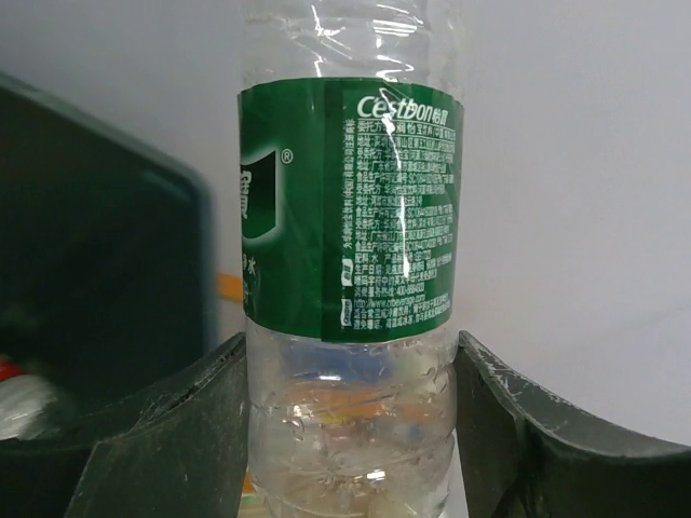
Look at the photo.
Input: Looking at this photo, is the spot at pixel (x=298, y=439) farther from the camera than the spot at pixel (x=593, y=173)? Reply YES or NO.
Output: NO
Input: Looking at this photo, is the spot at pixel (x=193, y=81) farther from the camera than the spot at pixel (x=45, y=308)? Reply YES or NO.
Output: NO
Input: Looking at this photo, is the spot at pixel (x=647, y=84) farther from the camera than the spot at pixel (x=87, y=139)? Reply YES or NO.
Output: YES
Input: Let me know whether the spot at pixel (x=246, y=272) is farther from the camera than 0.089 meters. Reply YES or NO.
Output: YES
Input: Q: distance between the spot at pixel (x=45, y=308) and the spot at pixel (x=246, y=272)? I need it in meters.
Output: 0.360
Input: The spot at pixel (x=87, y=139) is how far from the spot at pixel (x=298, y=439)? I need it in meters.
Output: 0.269
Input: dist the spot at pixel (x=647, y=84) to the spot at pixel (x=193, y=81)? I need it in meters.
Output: 0.363
